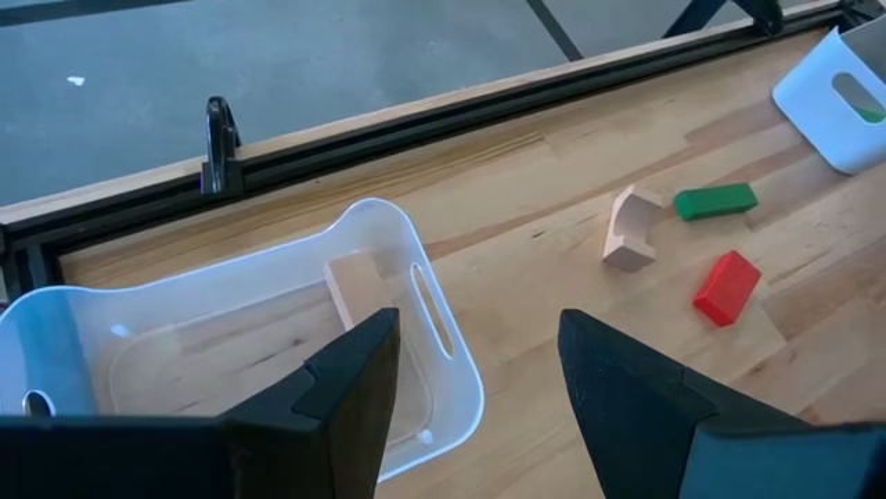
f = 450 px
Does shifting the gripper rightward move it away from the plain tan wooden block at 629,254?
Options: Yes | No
No
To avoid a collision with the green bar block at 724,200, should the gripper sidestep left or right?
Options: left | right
left
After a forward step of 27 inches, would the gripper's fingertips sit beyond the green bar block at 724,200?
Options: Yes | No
Yes
